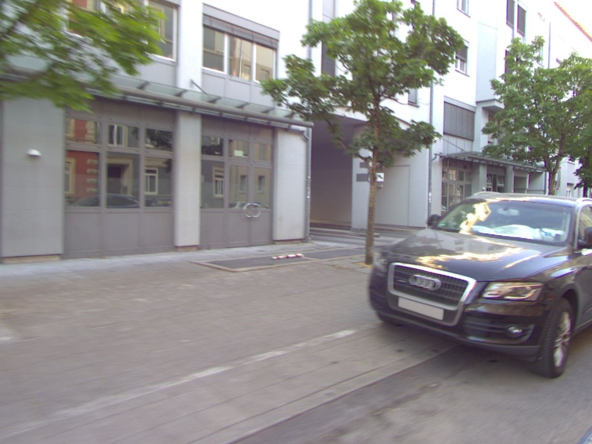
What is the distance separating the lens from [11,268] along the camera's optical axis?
7.41 metres

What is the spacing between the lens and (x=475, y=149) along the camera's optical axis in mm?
23357

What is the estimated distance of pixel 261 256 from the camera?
10.1 metres

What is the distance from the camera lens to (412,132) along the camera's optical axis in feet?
31.7

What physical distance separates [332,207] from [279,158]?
35.9 feet

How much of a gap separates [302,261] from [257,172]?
6.46 m

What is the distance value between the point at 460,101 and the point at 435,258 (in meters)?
19.6

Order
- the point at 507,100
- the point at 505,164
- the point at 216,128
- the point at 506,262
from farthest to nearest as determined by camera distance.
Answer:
the point at 505,164 > the point at 507,100 > the point at 216,128 > the point at 506,262

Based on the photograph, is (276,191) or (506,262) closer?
(506,262)

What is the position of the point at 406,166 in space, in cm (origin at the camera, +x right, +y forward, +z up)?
(503, 2054, 246)

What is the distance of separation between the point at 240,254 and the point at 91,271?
367cm

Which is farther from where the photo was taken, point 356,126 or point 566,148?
point 566,148

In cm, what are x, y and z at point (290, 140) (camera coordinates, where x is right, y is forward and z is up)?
(-20, 1328, 240)

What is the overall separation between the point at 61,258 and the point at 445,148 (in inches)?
682

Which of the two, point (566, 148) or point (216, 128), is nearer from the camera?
point (216, 128)

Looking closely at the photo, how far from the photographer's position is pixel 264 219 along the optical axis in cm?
1288

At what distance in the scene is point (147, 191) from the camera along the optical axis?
1013cm

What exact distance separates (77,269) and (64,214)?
184cm

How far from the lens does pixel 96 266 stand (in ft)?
26.3

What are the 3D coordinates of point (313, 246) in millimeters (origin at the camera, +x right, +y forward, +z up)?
(484, 12535, -666)

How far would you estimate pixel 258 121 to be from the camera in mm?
12500

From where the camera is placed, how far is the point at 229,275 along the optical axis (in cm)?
762

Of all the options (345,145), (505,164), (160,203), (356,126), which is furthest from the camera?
(505,164)
